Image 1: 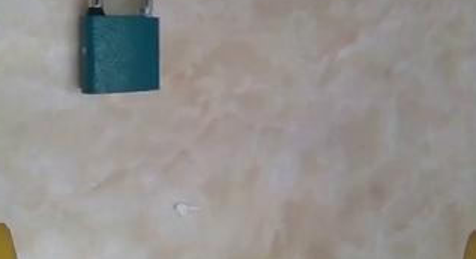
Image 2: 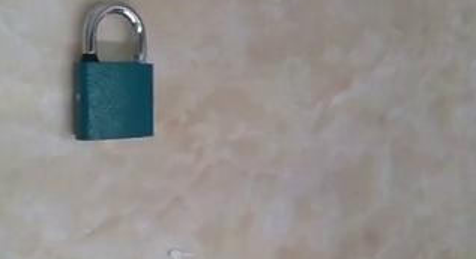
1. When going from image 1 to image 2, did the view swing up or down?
Up.
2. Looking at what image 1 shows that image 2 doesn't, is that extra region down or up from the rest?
Down.
